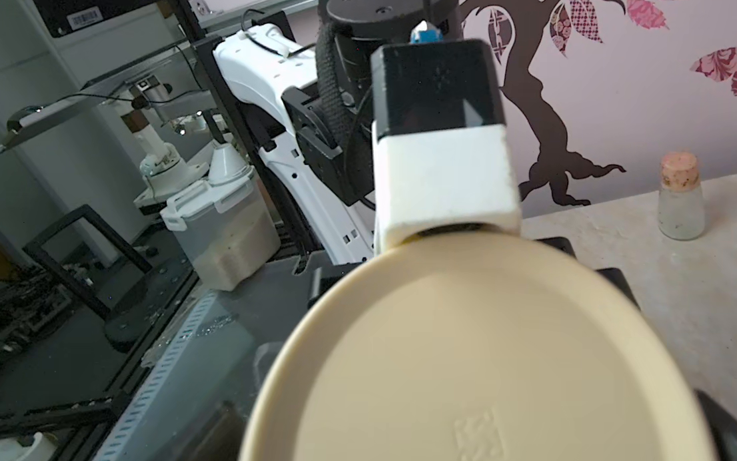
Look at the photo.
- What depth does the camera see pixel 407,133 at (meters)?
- around 0.100 m
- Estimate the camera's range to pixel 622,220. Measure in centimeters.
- around 66.3 cm
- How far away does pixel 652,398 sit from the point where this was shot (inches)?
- around 2.8 in
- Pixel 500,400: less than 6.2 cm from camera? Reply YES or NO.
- NO
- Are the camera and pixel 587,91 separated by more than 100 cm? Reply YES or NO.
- NO
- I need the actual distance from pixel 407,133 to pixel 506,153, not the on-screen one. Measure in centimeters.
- around 2.3 cm
